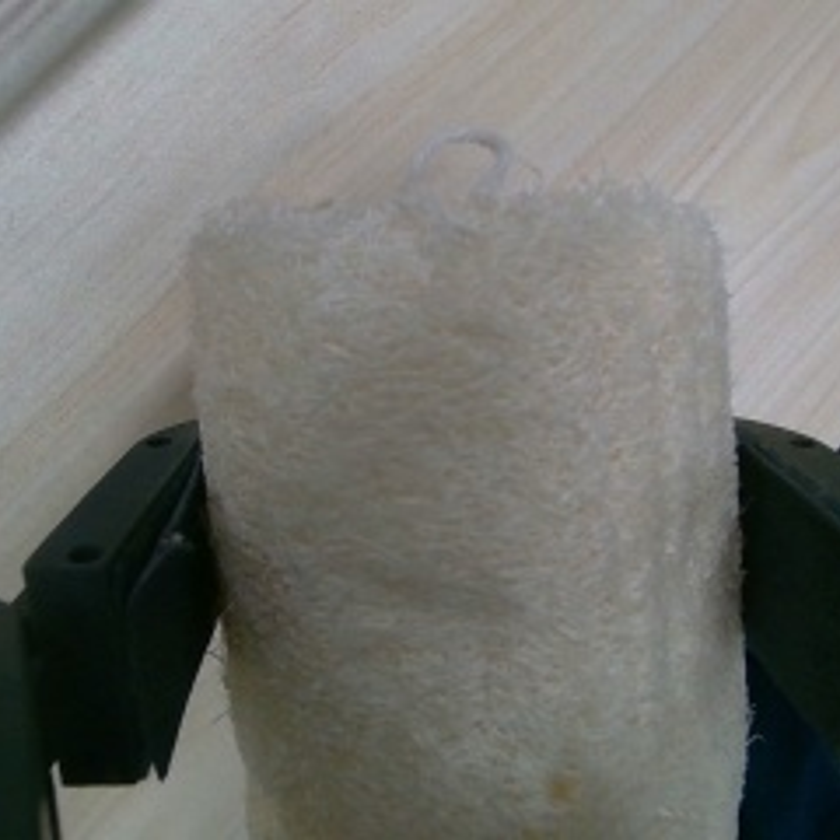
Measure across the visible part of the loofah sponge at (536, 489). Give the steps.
Physical span: about 5.8 cm
Edge pixels: (210, 507), (738, 478)
Span in the image = sqrt((738 - 210)^2 + (507 - 478)^2) = 529 px
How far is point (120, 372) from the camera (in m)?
0.14
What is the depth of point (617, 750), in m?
0.07
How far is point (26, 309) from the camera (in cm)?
12.9
